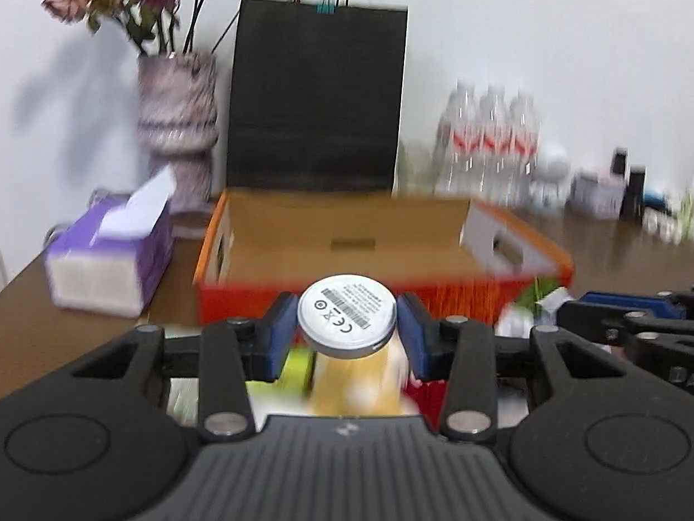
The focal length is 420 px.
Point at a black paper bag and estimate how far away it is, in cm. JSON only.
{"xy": [316, 82], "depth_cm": 59.3}
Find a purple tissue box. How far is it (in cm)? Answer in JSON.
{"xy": [90, 272], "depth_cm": 32.4}
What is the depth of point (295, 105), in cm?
59.6
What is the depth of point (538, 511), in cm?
3.8
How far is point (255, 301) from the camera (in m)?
0.289
